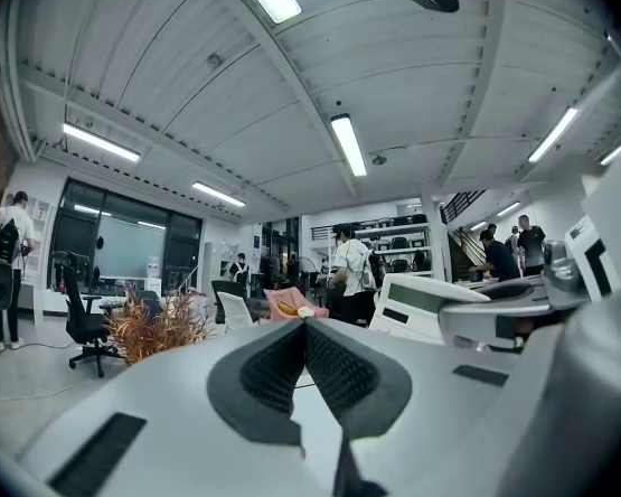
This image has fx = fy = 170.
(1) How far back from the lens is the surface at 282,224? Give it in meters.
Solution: 4.854 m.
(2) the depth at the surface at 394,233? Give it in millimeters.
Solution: 3183 mm.
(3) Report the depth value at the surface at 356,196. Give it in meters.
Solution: 3.632 m.
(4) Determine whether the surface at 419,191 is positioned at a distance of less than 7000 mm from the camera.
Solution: Yes.
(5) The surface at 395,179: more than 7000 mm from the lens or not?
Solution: No.
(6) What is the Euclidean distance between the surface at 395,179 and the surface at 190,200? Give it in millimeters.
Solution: 4728 mm.
